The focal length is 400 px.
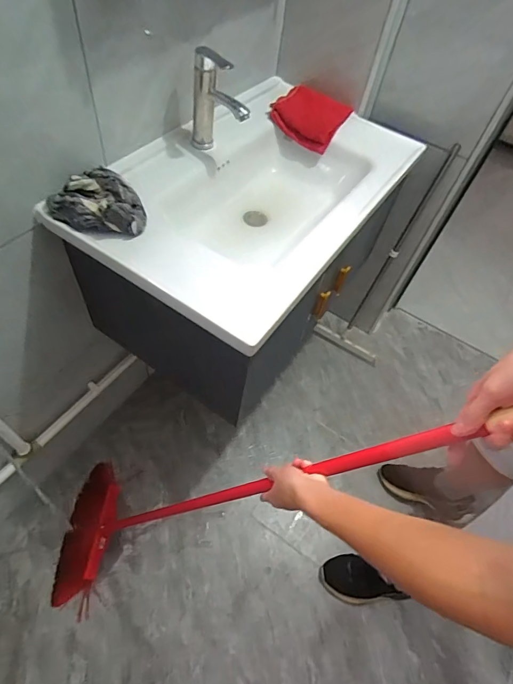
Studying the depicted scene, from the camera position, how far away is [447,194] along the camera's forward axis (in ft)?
3.84

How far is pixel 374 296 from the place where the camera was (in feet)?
4.73

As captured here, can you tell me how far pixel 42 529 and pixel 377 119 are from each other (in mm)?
1472

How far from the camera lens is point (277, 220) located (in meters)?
0.97

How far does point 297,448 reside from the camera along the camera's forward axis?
1.38 meters

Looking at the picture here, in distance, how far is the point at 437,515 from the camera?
121.2 centimetres

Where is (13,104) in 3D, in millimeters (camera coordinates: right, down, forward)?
(-369, -361, 609)

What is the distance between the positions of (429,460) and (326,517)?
101.6 cm

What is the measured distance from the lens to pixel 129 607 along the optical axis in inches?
41.29

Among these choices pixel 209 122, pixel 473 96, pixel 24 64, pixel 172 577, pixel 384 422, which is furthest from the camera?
pixel 384 422

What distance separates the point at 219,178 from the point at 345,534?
776mm

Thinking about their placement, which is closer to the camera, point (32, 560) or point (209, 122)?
point (209, 122)

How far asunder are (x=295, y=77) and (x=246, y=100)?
0.607 ft

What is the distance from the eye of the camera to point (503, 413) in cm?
39.6

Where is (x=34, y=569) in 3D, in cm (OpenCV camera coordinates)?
(-60.2, 61.8, 108.8)

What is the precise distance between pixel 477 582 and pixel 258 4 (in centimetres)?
108.0

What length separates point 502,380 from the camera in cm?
38.8

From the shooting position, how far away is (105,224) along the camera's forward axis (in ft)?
2.25

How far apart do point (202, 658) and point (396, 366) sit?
1.13 m

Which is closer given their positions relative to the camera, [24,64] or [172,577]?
[24,64]

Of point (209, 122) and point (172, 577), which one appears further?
point (172, 577)

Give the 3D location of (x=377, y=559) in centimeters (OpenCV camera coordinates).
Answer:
(11.6, 20.9, 38.5)

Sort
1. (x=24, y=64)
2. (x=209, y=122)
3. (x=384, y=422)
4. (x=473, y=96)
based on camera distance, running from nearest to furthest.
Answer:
(x=24, y=64) → (x=209, y=122) → (x=473, y=96) → (x=384, y=422)
